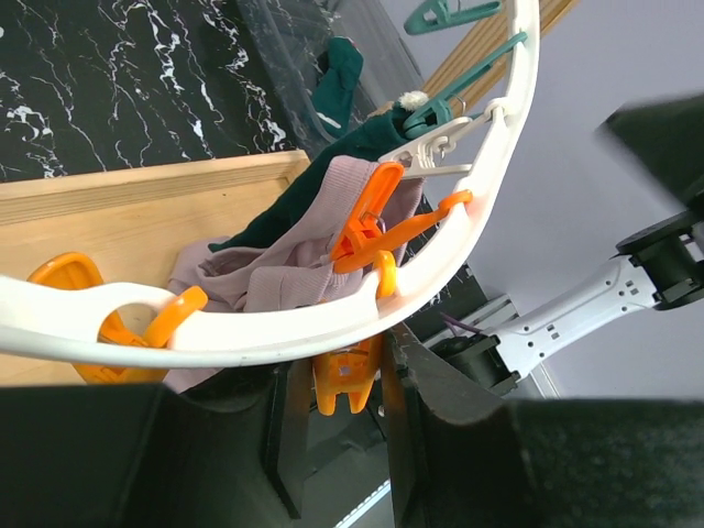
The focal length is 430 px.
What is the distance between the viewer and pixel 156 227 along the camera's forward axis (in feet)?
1.587

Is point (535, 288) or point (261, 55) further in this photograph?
point (535, 288)

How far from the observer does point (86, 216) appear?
1.461 feet

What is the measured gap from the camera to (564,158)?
0.684 metres

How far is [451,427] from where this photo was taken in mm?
47

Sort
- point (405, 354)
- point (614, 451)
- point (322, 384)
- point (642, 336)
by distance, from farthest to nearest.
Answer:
point (642, 336)
point (322, 384)
point (405, 354)
point (614, 451)

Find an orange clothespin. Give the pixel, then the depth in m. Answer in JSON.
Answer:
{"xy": [351, 372], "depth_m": 0.134}

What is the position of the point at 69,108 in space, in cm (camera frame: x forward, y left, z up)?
(48.9, 32.7, 18.4)

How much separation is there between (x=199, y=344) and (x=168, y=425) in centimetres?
5.3

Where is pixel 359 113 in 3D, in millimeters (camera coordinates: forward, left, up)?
(799, -10, 288)

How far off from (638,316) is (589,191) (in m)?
0.209

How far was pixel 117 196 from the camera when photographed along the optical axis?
45.1 cm

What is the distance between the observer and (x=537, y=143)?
0.706 meters

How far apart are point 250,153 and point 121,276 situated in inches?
10.23

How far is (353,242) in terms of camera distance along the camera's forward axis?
155 mm

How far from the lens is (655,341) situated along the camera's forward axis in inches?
25.85

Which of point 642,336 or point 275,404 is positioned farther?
point 642,336

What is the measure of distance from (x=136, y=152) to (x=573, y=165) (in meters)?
0.634
